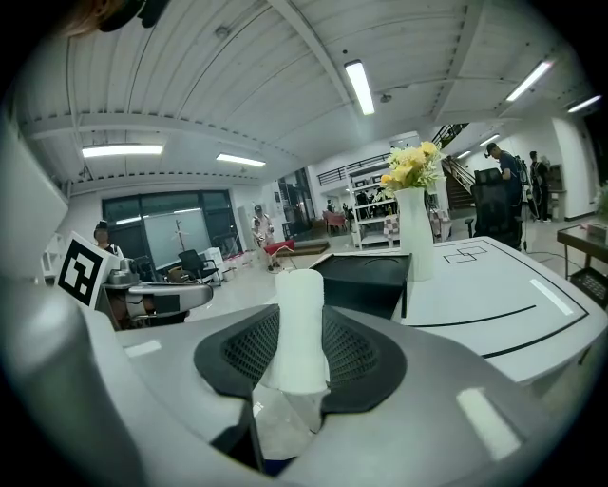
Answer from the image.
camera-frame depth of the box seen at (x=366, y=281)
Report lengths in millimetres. 267 mm.
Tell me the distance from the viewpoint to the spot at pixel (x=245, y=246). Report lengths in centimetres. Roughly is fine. 453 cm.
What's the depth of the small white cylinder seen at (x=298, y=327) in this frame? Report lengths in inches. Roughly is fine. 4 in.
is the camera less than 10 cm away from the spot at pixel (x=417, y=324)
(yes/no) No.
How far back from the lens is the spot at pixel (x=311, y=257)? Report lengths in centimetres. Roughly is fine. 367 cm.
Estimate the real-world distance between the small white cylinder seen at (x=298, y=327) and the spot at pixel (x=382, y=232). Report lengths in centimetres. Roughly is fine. 406 cm.
